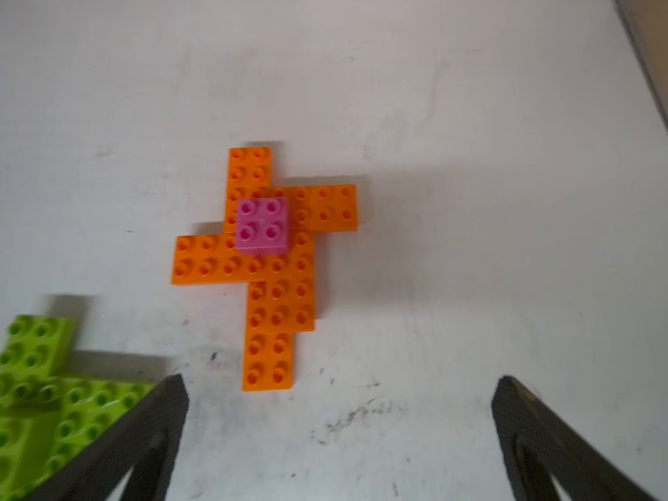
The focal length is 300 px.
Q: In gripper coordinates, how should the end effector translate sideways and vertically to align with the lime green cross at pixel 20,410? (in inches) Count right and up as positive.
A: -8, -3
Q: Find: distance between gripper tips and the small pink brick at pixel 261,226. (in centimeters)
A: 12
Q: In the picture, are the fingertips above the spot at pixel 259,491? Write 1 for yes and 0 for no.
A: 1
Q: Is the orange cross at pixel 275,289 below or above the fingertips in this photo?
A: above
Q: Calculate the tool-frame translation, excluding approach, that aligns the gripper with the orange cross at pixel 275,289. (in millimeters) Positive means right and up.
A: -45, -39
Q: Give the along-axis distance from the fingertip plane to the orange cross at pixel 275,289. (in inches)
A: 4
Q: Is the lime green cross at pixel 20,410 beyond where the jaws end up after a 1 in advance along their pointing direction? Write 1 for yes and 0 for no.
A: 1
